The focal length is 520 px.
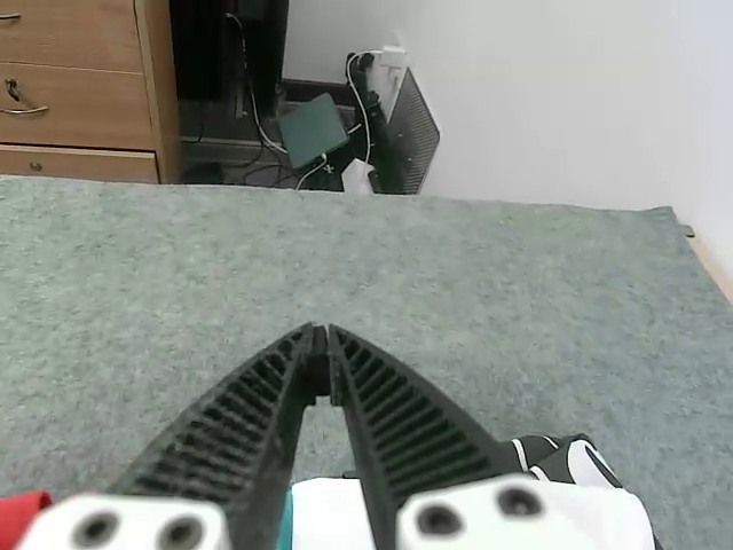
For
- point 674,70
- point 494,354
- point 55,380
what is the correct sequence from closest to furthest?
point 55,380
point 494,354
point 674,70

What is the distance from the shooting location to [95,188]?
395 millimetres

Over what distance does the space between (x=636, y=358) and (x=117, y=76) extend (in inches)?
27.99

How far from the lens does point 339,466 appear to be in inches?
11.78

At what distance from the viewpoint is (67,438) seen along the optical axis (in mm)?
282

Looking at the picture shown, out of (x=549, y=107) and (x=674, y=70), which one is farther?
(x=549, y=107)

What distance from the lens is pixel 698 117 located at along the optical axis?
0.486 m

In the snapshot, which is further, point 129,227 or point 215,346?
point 129,227

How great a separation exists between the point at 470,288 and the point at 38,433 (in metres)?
0.295

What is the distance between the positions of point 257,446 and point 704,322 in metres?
0.447

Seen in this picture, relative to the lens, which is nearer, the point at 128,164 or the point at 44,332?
the point at 44,332

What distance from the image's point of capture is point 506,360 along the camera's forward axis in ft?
1.201

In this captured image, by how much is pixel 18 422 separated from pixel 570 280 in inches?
15.47

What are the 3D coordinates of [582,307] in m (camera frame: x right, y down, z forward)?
(0.176, 0.031, 0.410)

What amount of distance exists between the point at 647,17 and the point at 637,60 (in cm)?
4.1

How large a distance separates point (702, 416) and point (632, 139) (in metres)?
0.315

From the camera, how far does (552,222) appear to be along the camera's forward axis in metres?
0.465

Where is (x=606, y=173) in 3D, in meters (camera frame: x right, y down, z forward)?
(0.284, -0.109, 0.598)

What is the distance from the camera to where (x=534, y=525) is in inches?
2.84

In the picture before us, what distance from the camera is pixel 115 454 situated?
281mm

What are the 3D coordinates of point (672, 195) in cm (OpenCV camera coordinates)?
(30.9, -7.2, 51.4)

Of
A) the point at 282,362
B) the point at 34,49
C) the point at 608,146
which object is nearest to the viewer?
the point at 282,362

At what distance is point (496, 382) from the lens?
1.158 ft
